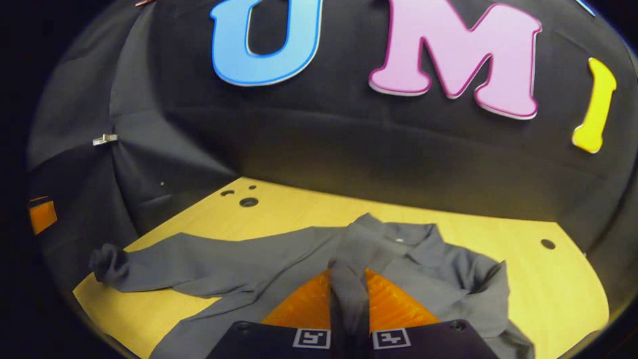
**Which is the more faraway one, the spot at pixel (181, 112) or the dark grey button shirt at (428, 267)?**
Comparing how far the spot at pixel (181, 112) and the dark grey button shirt at (428, 267) are from the camera, the farther is the spot at pixel (181, 112).

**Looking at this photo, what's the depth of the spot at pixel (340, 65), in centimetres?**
The spot at pixel (340, 65) has a depth from the camera of 36.6 centimetres.

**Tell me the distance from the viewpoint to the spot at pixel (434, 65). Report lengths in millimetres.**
From the viewpoint of this photo, the spot at pixel (434, 65) is 305 millimetres away.

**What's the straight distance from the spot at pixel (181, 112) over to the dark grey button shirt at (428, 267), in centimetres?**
In the real scene, the spot at pixel (181, 112) and the dark grey button shirt at (428, 267) are separated by 77.4 centimetres, point to point.

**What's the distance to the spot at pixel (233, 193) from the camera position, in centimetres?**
Measured from the camera, the spot at pixel (233, 193) is 60.6 centimetres away.

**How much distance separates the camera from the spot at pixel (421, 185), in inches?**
The spot at pixel (421, 185) has a depth from the camera of 19.0 inches.

